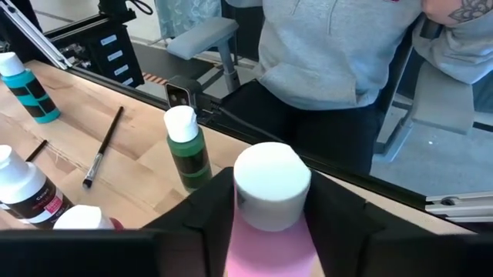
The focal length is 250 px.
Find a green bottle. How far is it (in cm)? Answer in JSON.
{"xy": [189, 146], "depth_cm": 22.5}
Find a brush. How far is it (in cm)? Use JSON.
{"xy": [104, 146], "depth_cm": 33.2}
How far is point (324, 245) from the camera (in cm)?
8.2
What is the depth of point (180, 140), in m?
0.220
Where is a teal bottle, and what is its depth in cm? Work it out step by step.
Position in the image: (23, 85)
Opposite edges: (16, 96), (37, 78)
Size in the image = sqrt((37 - 16)^2 + (96 - 78)^2) = 28 px
Real size: about 3.6 cm
Distance from the camera = focal length * real size / size in the image = 250 * 3.6 / 28 = 32.1 cm
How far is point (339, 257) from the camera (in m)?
0.072
